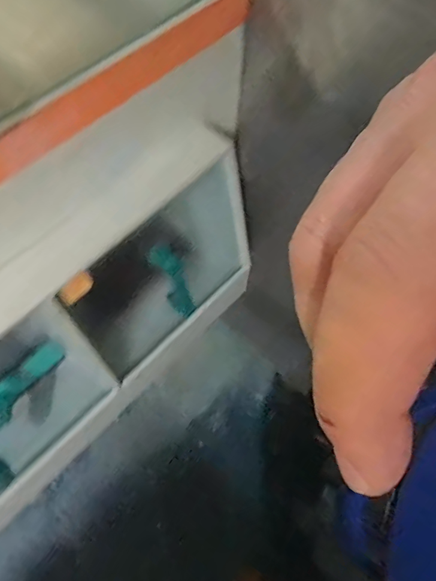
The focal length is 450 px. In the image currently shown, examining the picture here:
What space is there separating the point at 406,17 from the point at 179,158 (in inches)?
12.24

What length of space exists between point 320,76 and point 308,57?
26 millimetres

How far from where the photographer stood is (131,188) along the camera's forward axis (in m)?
0.62

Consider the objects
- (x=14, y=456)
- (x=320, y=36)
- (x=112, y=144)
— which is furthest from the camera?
(x=14, y=456)

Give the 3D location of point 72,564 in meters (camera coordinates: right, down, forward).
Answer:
(-0.399, 0.750, 1.245)

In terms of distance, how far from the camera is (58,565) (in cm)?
124.0

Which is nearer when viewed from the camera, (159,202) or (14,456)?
(159,202)

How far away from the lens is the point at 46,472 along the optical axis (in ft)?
2.79

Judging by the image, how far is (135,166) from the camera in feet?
2.01

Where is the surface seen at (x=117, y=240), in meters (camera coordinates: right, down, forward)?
(-0.140, -0.069, 0.629)

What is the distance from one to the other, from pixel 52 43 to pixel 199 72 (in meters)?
0.22

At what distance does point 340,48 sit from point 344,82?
0.04 metres

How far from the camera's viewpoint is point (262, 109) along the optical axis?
25.55 inches

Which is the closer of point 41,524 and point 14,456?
point 14,456

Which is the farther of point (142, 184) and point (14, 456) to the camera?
point (14, 456)

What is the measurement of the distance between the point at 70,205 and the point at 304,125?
13.08 inches

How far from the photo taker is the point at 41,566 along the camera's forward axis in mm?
1234

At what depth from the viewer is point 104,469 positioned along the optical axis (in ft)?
4.31

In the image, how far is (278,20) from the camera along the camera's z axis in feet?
1.73

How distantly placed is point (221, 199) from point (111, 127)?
0.748 ft

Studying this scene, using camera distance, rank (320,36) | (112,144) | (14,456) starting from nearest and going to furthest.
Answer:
(320,36) → (112,144) → (14,456)

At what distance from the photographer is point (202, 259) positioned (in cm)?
84.8

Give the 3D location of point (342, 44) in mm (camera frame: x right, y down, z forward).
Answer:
(136, -268, 494)
